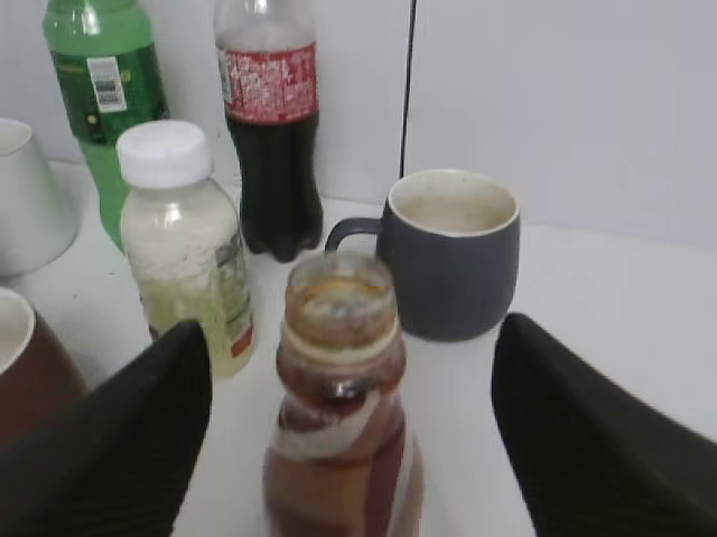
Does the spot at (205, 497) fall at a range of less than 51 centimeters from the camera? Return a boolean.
True
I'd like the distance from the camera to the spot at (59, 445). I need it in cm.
7.3 centimeters.
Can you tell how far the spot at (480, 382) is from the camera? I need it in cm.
30.6 centimeters.
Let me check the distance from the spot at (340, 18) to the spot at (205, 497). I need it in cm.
30.6 centimeters.
